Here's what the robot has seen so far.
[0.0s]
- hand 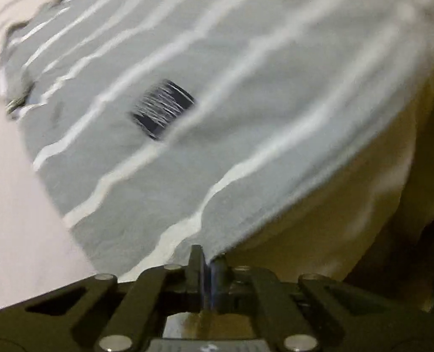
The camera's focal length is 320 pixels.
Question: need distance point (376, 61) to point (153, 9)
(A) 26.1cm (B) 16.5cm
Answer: (A)

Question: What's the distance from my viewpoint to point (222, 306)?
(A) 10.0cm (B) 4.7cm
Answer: (A)

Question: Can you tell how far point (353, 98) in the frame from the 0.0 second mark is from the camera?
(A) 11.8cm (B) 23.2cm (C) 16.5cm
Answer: (B)

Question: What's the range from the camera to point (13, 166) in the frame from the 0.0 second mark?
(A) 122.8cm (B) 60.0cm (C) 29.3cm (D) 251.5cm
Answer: (C)

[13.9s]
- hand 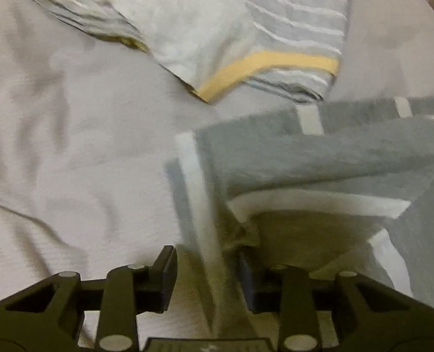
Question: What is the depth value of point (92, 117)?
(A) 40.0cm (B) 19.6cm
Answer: (B)

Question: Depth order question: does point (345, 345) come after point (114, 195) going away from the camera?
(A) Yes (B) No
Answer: (B)

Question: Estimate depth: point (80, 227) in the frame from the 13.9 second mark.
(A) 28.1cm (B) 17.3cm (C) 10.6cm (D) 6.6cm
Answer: (B)

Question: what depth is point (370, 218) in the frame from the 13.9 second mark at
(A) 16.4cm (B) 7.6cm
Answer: (A)

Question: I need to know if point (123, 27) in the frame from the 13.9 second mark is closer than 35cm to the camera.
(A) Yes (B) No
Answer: (A)

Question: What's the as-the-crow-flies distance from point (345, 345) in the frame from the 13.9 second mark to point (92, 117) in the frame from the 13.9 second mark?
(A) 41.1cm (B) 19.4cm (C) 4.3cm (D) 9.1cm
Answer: (B)

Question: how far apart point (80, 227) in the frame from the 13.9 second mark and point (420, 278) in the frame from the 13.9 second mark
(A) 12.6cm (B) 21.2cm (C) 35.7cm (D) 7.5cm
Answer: (B)

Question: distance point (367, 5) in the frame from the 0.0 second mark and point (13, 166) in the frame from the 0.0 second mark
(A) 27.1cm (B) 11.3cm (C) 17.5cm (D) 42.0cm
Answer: (D)

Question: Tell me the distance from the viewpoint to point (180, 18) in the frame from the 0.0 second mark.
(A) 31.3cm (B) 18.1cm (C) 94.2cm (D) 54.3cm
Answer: (A)

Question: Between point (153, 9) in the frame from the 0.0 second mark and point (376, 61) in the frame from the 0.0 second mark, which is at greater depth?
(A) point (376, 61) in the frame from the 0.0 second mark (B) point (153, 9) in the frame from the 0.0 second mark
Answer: (B)

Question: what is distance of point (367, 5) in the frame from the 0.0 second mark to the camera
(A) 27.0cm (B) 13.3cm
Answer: (A)

